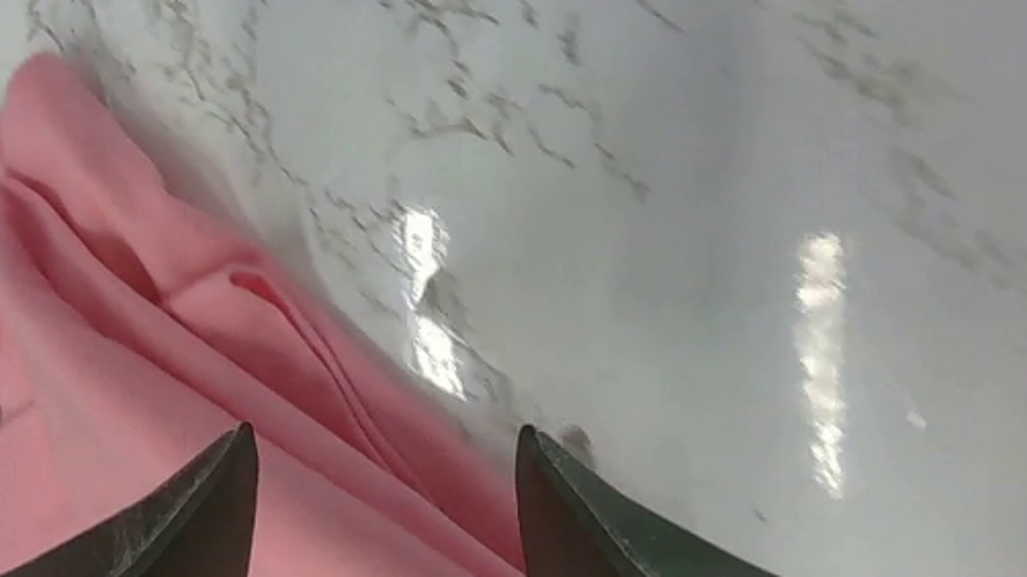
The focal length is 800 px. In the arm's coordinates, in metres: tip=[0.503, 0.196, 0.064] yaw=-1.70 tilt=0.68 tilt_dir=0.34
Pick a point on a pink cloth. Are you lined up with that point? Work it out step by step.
Pink cloth: at (109, 332)
Spot straight below the gripper: (455, 375)
Offset right in the image ~ -0.081 m
Offset up in the image ~ 0.010 m
Image right, in the arm's axes = (cos(yaw), sin(yaw)) = (cos(-1.70), sin(-1.70)) = (-0.129, -0.992)
Image up, in the arm's axes = (-sin(yaw), cos(yaw)) = (0.992, -0.129)
Move = offset right * image right + offset up * image up = -0.081 * (-0.129, -0.992) + 0.010 * (0.992, -0.129) = (0.020, 0.079) m
New position = tip + move = (0.503, 0.196) + (0.020, 0.079) = (0.523, 0.275) m
Length of the move = sqrt(0.020**2 + 0.079**2) = 0.081 m
Lined up (within 0.02 m)? 0.081 >= 0.02, so no
